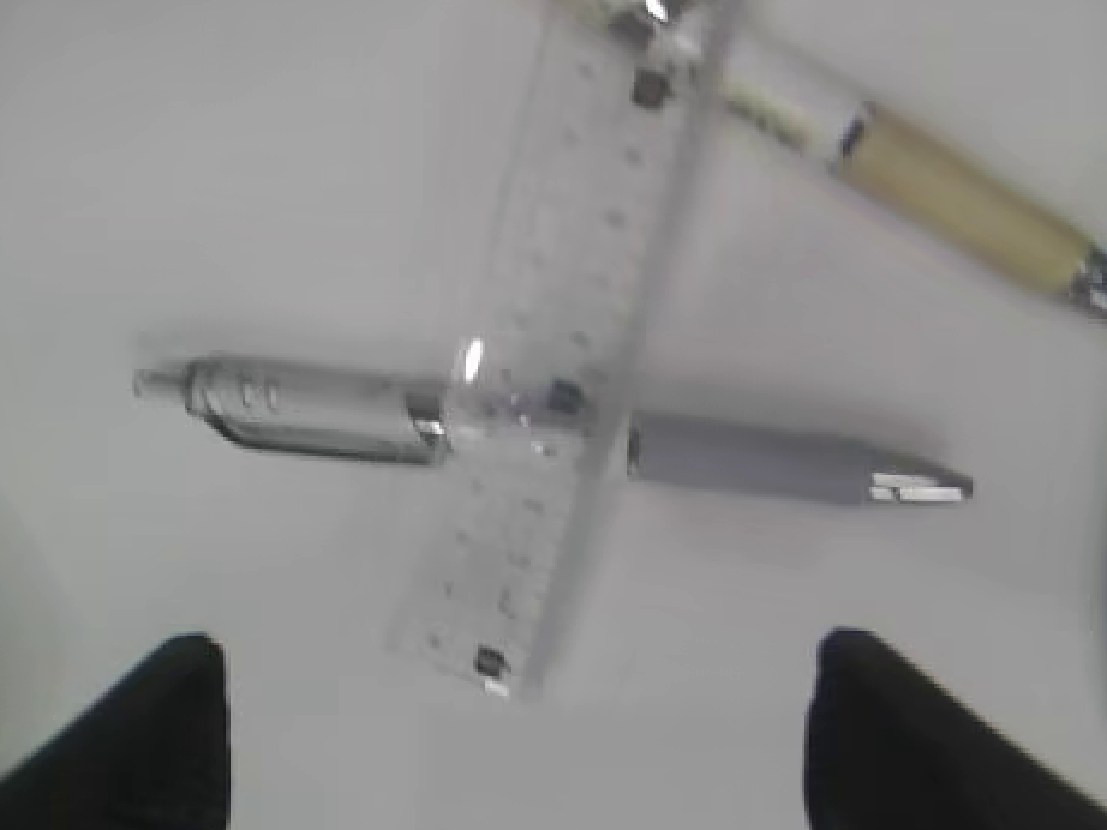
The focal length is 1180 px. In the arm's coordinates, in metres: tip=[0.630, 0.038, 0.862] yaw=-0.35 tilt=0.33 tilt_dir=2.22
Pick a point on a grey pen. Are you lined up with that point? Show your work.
Grey pen: pixel (757, 456)
Spot straight below the gripper: (655, 488)
Offset right in the picture ~ 0.017 m
Offset up in the picture ~ 0.008 m
Picture right, in the arm's axes = (cos(yaw), sin(yaw)) = (cos(-0.35), sin(-0.35)) = (0.939, -0.343)
Picture up, in the arm's axes = (-sin(yaw), cos(yaw)) = (0.343, 0.939)
Move = offset right * picture right + offset up * picture up = 0.017 * (0.939, -0.343) + 0.008 * (0.343, 0.939) = (0.019, 0.002) m
Goal = tip + move = (0.630, 0.038) + (0.019, 0.002) = (0.649, 0.040) m
Distance to move = sqrt(0.019**2 + 0.002**2) = 0.019 m
Lined up (within 0.02 m)? 0.019 < 0.02, so yes
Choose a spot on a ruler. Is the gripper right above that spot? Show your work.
Ruler: pixel (575, 279)
Spot straight below the gripper: (655, 488)
Offset right in the picture ~ -0.016 m
Offset up in the picture ~ 0.037 m
Picture right, in the arm's axes = (cos(yaw), sin(yaw)) = (cos(-0.35), sin(-0.35)) = (0.939, -0.343)
Picture up, in the arm's axes = (-sin(yaw), cos(yaw)) = (0.343, 0.939)
Move = offset right * picture right + offset up * picture up = -0.016 * (0.939, -0.343) + 0.037 * (0.343, 0.939) = (-0.002, 0.040) m
Goal = tip + move = (0.630, 0.038) + (-0.002, 0.040) = (0.628, 0.078) m
Distance to move = sqrt((-0.002)**2 + 0.040**2) = 0.040 m
Lined up (within 0.02 m)? 0.040 >= 0.02, so no
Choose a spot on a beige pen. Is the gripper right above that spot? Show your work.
Beige pen: pixel (940, 195)
Spot straight below the gripper: (655, 488)
Offset right in the picture ~ 0.043 m
Offset up in the picture ~ 0.052 m
Picture right, in the arm's axes = (cos(yaw), sin(yaw)) = (cos(-0.35), sin(-0.35)) = (0.939, -0.343)
Picture up, in the arm's axes = (-sin(yaw), cos(yaw)) = (0.343, 0.939)
Move = offset right * picture right + offset up * picture up = 0.043 * (0.939, -0.343) + 0.052 * (0.343, 0.939) = (0.058, 0.034) m
Goal = tip + move = (0.630, 0.038) + (0.058, 0.034) = (0.688, 0.072) m
Distance to move = sqrt(0.058**2 + 0.034**2) = 0.067 m
Lined up (within 0.02 m)? 0.067 >= 0.02, so no
